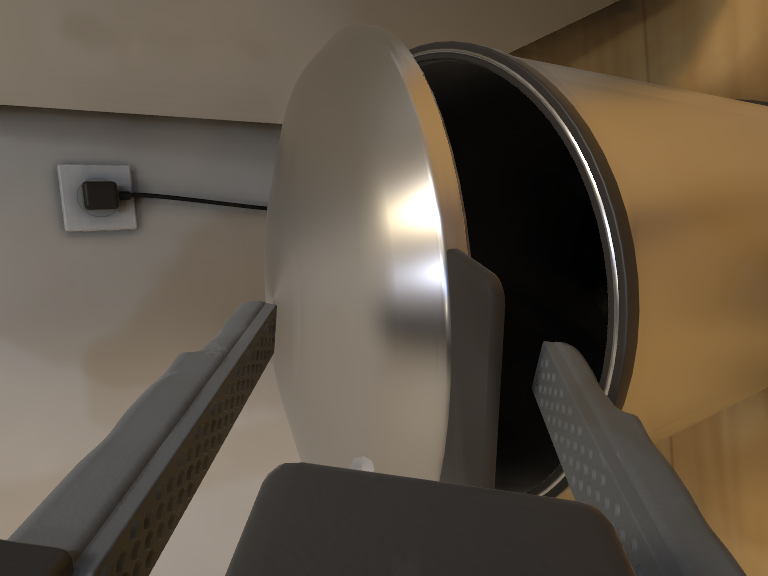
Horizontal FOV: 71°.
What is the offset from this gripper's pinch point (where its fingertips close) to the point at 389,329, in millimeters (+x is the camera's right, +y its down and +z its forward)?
(-5, -5, 1)

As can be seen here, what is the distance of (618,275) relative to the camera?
196 mm

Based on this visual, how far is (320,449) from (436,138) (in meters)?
0.134

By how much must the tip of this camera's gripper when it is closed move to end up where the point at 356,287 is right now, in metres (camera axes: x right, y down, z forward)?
(-0.016, -0.018, 0.011)

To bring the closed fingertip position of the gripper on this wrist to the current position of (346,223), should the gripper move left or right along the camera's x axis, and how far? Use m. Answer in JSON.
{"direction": "left", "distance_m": 0.020}

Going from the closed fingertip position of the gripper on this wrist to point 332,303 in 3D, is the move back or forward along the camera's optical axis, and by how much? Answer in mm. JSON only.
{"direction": "forward", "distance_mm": 25}

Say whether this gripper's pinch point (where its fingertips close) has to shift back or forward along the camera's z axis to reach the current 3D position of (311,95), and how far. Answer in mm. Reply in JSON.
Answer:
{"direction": "forward", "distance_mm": 57}

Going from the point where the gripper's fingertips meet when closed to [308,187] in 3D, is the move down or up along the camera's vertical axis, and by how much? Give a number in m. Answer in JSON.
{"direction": "up", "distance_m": 0.057}

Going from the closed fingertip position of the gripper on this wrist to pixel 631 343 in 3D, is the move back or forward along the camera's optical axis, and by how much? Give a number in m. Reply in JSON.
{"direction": "forward", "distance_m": 0.031}

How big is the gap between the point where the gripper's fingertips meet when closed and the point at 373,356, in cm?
1.3

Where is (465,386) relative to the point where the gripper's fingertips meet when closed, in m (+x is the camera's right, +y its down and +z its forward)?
(0.016, 0.010, -0.015)

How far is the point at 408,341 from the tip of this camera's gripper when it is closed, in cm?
0.3

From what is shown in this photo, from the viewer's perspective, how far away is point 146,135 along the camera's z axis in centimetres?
73.8

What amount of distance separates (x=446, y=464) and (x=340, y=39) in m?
0.172

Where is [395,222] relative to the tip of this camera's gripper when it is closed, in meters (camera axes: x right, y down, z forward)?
(-0.003, -0.038, 0.000)

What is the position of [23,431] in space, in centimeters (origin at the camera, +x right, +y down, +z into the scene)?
(-43.7, 17.4, 65.7)

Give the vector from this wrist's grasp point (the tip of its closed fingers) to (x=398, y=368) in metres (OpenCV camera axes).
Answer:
(-0.002, 0.007, 0.001)

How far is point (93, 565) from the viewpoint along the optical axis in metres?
0.073

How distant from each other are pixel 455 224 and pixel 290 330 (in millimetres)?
100

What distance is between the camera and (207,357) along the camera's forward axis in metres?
0.127
